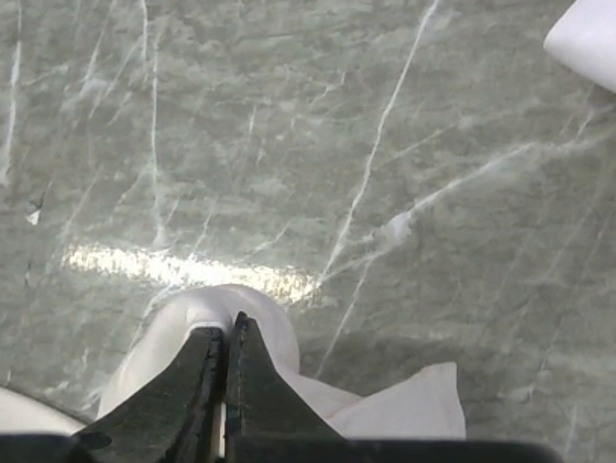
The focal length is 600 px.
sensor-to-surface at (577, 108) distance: 32 centimetres
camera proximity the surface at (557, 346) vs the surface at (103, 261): The surface at (557, 346)
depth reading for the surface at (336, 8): 36 centimetres
